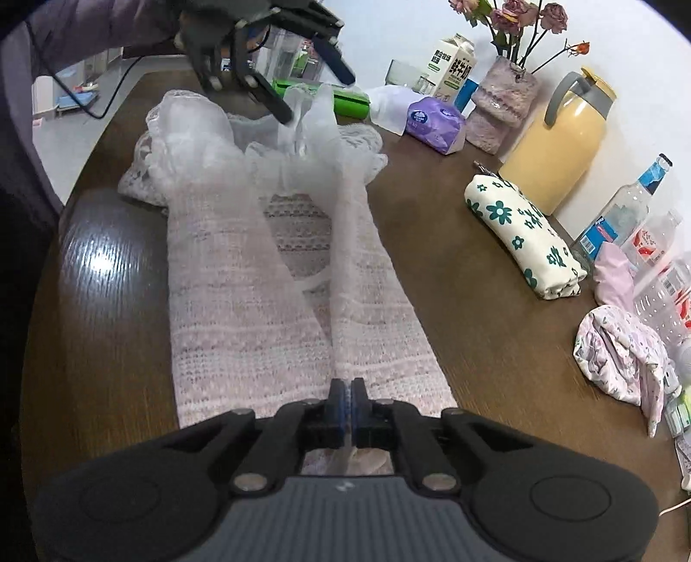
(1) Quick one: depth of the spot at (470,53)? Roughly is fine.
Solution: about 19 inches
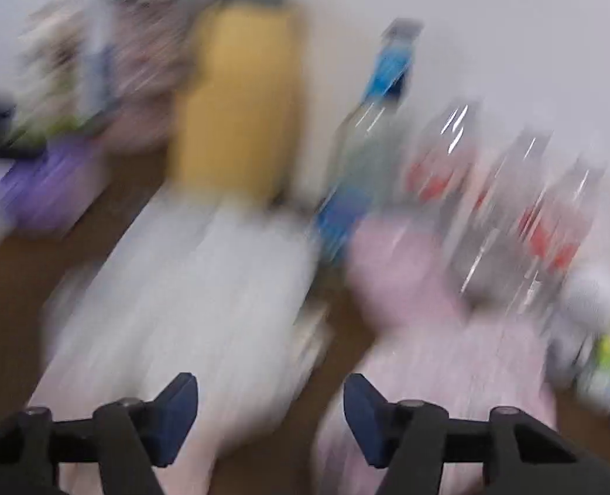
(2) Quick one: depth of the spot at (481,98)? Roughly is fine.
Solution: about 17 inches
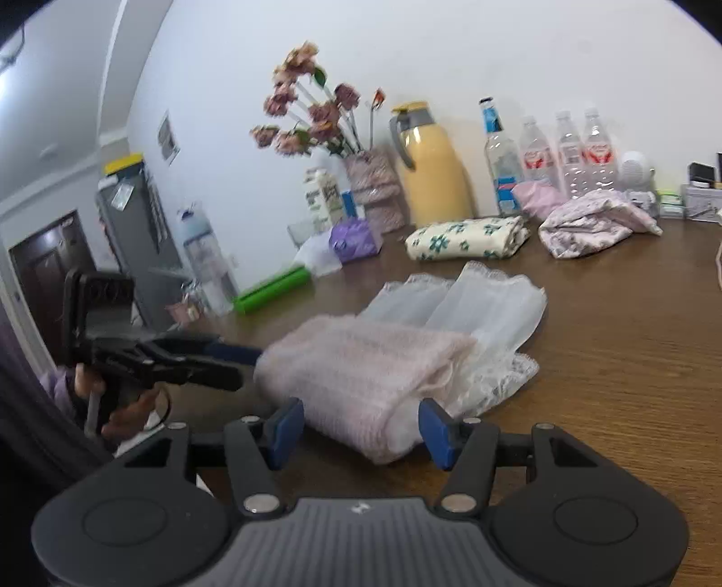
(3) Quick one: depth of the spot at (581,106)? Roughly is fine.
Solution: about 19 inches
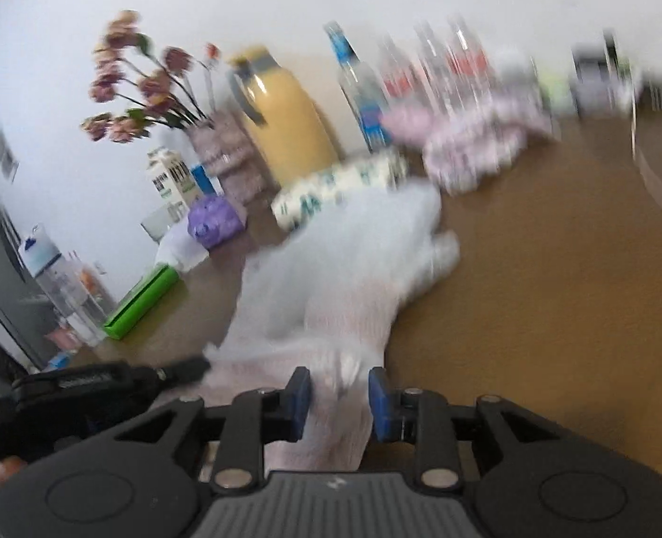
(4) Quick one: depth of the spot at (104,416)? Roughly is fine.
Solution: about 7 inches
